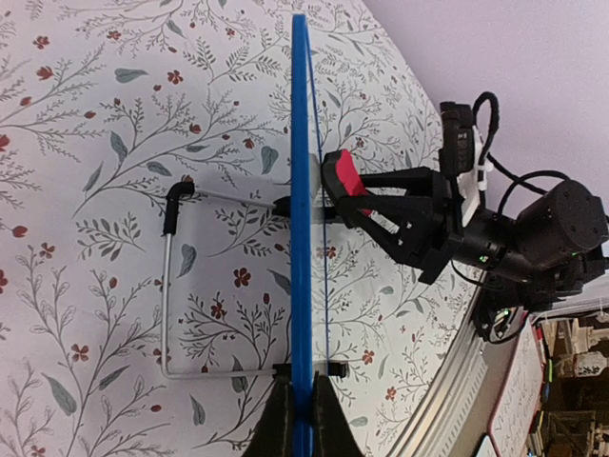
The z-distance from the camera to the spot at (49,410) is six inches.
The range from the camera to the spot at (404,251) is eleven inches.
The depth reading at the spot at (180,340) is nine inches.
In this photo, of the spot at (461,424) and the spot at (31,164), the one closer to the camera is the spot at (31,164).
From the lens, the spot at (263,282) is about eleven inches away.
